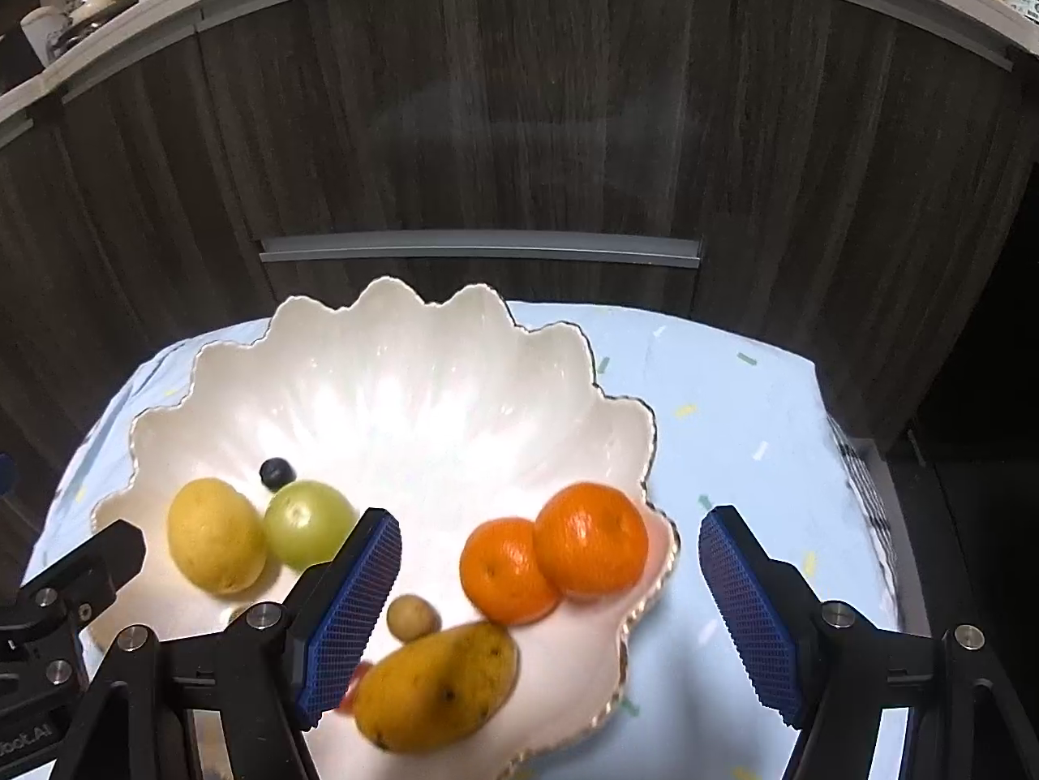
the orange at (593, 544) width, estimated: 4 cm
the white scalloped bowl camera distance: 28 cm
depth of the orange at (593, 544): 18 cm
